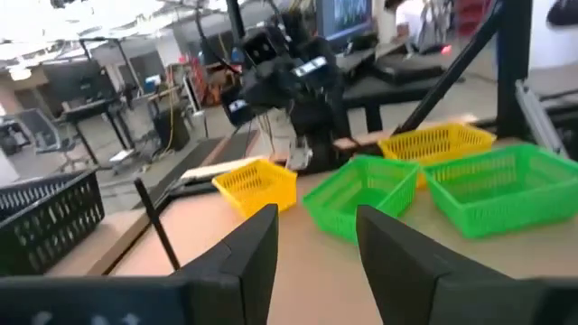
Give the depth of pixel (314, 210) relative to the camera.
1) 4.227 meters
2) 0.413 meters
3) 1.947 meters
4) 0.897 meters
2) 0.413 meters

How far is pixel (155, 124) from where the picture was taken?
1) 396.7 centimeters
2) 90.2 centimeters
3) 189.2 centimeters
1) 396.7 centimeters

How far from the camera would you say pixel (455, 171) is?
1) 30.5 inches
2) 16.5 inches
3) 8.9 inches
2) 16.5 inches

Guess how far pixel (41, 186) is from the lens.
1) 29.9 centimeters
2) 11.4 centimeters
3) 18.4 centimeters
1) 29.9 centimeters

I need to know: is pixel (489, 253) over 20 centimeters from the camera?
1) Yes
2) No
1) Yes

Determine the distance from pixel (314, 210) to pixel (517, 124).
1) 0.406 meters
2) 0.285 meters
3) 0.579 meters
1) 0.406 meters

